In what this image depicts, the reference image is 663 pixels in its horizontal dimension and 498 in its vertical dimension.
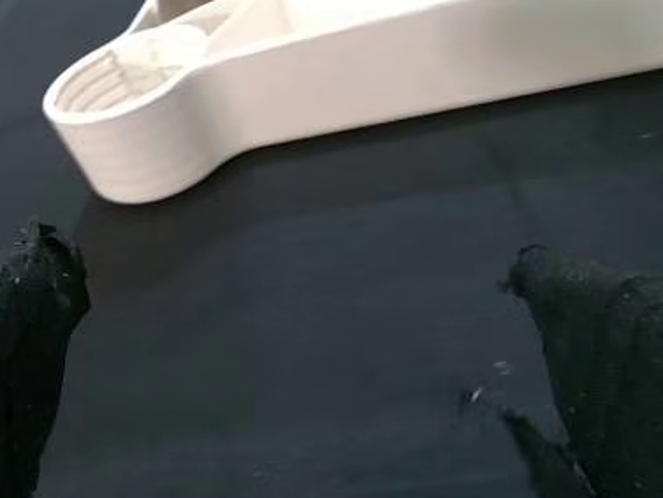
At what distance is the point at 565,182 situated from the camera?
18.7cm

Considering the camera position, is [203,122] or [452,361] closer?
[452,361]

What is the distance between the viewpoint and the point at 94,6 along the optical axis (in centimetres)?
41.8

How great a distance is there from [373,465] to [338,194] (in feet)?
0.279

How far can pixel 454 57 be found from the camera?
208mm

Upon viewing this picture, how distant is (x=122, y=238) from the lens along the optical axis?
0.219m

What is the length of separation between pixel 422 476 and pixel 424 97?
118 mm

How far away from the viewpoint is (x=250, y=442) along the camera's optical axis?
6.08 inches

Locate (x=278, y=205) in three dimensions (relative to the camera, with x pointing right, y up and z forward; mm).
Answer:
(-16, 13, 211)

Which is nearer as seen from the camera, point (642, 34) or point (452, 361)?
point (452, 361)

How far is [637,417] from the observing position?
8.1 centimetres

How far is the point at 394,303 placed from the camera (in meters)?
0.173

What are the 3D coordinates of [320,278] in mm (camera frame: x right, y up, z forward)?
(-3, -8, 185)

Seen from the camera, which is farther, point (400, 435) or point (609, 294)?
point (400, 435)

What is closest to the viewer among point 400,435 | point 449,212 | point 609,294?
point 609,294

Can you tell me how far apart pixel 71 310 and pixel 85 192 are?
16.2cm

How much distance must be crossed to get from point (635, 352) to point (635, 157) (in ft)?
0.394

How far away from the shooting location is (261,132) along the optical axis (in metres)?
0.229

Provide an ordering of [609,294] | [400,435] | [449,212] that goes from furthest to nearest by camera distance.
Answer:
[449,212] → [400,435] → [609,294]

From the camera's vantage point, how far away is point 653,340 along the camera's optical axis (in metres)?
0.078

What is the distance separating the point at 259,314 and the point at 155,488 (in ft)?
0.157

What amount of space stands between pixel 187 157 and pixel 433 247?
8.5cm

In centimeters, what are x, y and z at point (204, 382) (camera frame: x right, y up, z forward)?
(-3.0, -3.1, 16.9)
